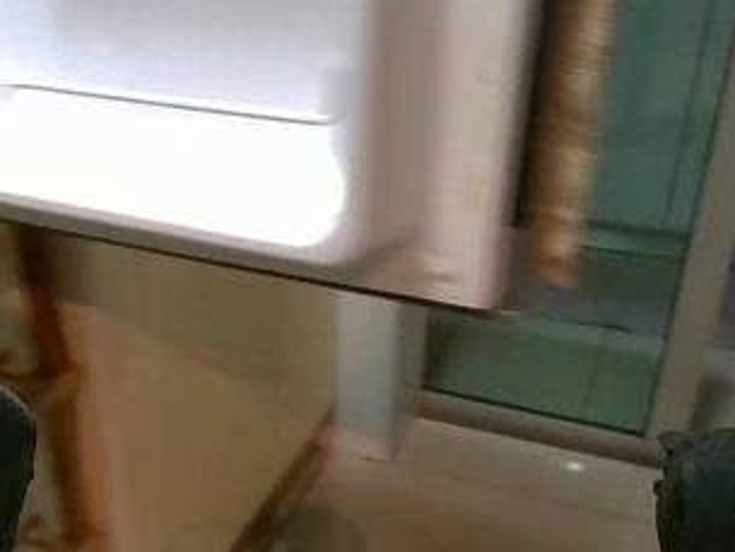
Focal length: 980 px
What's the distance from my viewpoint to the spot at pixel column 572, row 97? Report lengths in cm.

about 40.6cm

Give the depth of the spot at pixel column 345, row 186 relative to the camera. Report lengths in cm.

about 41.5cm

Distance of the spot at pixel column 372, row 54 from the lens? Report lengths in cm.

about 40.0cm

